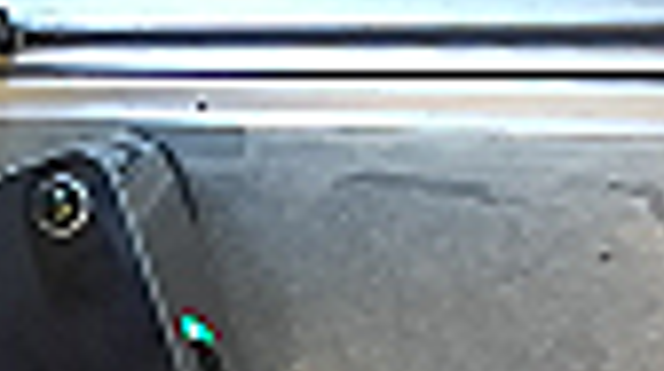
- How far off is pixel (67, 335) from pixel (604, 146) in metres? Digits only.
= 0.637
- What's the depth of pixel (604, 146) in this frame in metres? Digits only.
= 0.891
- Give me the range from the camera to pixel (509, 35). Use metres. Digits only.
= 0.897
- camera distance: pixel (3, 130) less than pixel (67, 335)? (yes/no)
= No.
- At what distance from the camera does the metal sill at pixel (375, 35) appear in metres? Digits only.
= 0.906
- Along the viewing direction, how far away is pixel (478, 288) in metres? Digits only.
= 0.889
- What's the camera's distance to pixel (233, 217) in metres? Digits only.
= 0.909
